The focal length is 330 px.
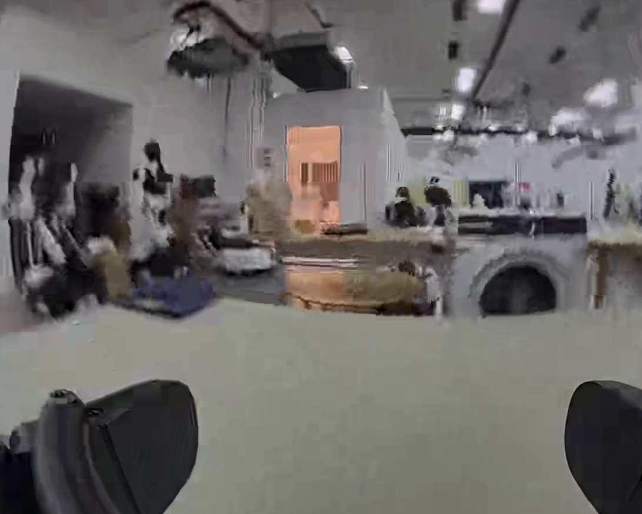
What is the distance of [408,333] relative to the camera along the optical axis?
0.789 meters

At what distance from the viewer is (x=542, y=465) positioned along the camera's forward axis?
0.295 meters

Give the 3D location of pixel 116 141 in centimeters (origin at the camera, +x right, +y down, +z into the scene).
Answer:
(-314.2, -160.4, 427.4)

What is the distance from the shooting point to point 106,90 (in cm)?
365.7

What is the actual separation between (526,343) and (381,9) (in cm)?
751.8

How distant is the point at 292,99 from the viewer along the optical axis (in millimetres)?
6198

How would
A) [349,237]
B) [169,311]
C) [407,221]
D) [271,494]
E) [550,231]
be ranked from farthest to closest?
[407,221] > [349,237] > [550,231] > [169,311] > [271,494]

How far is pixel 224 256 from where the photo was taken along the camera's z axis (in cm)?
389.2

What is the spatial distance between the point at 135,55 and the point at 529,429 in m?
5.758

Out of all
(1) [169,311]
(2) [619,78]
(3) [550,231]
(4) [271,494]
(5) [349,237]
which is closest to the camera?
(4) [271,494]

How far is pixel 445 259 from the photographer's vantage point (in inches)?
54.59

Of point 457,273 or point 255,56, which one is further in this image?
point 255,56

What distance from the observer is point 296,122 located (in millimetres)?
6255

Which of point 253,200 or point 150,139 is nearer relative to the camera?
point 253,200

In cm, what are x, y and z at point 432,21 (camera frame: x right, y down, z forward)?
(236.0, -533.0, 599.1)

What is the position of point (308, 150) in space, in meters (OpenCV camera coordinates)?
(-0.278, -2.129, 6.526)

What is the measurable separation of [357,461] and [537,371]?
38.9cm

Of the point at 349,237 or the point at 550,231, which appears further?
the point at 349,237

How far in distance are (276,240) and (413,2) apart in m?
6.750

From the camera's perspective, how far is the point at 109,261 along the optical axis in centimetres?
263.5

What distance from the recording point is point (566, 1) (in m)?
4.020

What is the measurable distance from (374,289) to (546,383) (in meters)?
1.243

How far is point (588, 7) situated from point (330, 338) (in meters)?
8.169
